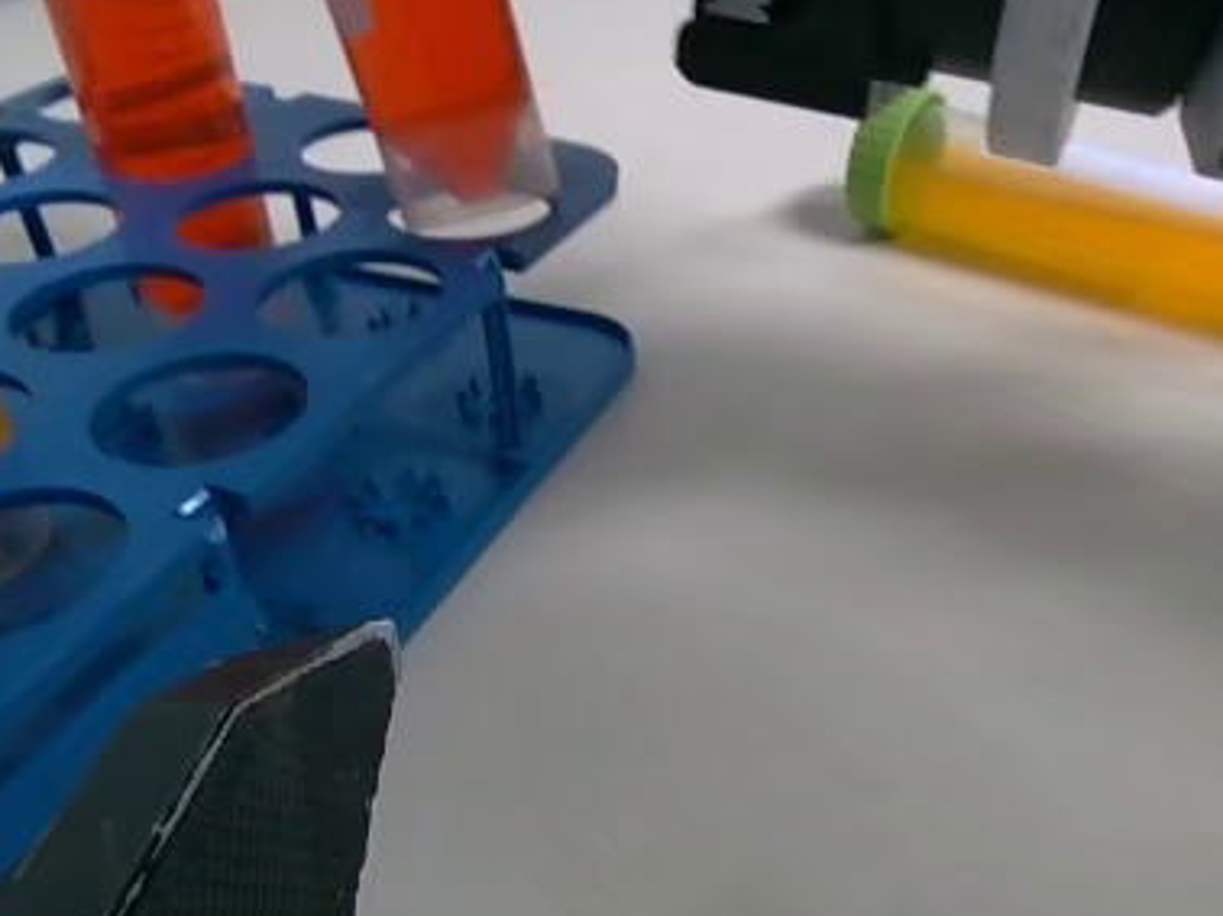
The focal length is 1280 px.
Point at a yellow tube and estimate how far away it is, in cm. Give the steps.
Position in the image: (1111, 212)
Edges: (1082, 298), (1122, 171)
Size in the image = √((1122 - 1082)² + (298 - 171)²) = 133 px
Real size ≈ 2.8 cm
Distance from the camera = focal length × real size / size in the image = 1280 × 2.8 / 133 = 26.9 cm
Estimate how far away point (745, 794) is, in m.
0.170
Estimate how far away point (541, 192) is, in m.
0.213
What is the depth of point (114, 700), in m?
0.137
